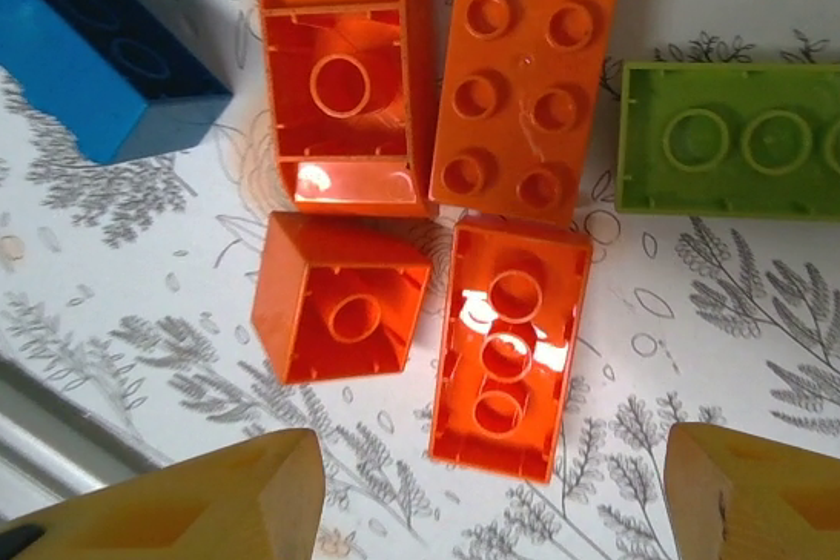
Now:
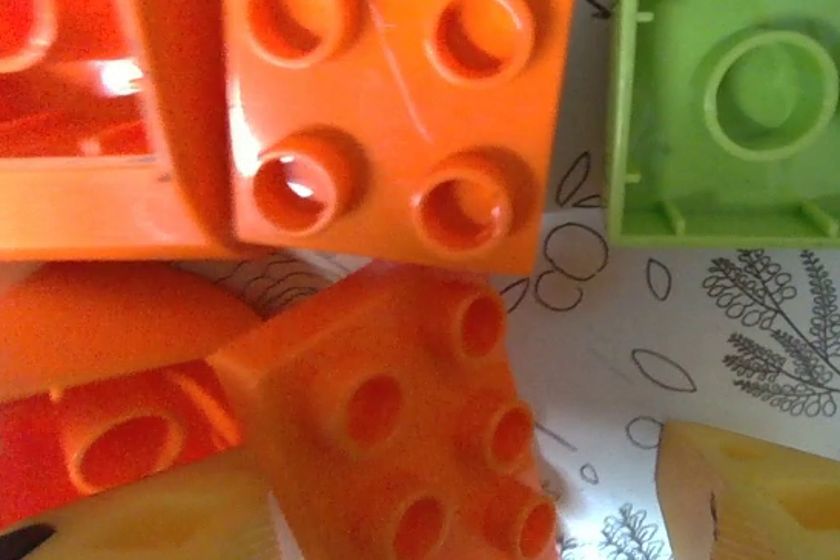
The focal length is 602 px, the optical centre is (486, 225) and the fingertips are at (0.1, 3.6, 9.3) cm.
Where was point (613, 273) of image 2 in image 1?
[623, 240]
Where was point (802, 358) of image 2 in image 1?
[736, 297]
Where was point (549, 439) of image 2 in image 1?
[584, 347]
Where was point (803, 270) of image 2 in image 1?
[733, 242]
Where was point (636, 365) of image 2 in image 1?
[637, 299]
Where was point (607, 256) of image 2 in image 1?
[620, 230]
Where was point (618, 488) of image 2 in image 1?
[626, 384]
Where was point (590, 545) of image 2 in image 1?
[609, 425]
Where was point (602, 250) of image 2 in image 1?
[617, 226]
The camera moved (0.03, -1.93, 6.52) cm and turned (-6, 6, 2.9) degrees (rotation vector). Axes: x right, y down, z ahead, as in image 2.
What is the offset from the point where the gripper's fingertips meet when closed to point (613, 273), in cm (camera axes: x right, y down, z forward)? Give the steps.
In image 1: (623, 240)
Lens distortion: small
With the camera's turn undone = (623, 240) rotated by (6, -6, -2.9) degrees = (557, 172)
Disparity in y = 172 - 273 = -101 px
Pixels from centre = 172 - 225 = -53 px
Depth = (focal length × move down - pixels from centre × move ahead) / disparity = (602 × (-1.93) - (-53) × 6.52) / (-101) = (-1161.86 - (-345.56)) / (-101) = -816.3 / (-101) = 8.1 cm
Right of the camera = (x - centre x) × depth / focal length = (613 - 486) × 8.1 / 602 = 1.7 cm
Down from the camera = (y - centre y) × depth / focal length = (273 - 225) × 8.1 / 602 = 0.6 cm
Offset = (right, down, depth) - fingertips = (1.7, 0.6, 8.1) - (0.1, 3.6, 9.3) = (1.6, -3.0, -1.2) cm
Would the fingertips close on that exact spot? no
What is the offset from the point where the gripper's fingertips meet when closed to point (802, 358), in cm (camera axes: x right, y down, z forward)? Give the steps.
In image 1: (736, 297)
Lens distortion: small
With the camera's turn undone = (736, 297) rotated by (6, -6, -2.9) degrees = (665, 222)
Disparity in x = 665 - 802 = -137 px
Pixels from centre = 665 - 486 = 179 px
Depth = (focal length × move right - pixels from centre × move ahead) / disparity = (602 × 0.03 - 179 × 6.52) / (-137) = (18.06 - 1167.08) / (-137) = -1149.02 / (-137) = 8.4 cm
Right of the camera = (x - centre x) × depth / focal length = (802 - 486) × 8.4 / 602 = 4.4 cm
Down from the camera = (y - centre y) × depth / focal length = (358 - 225) × 8.4 / 602 = 1.9 cm
Offset = (right, down, depth) - fingertips = (4.4, 1.9, 8.4) - (0.1, 3.6, 9.3) = (4.3, -1.7, -0.9) cm
Would the fingertips close on that exact spot? no
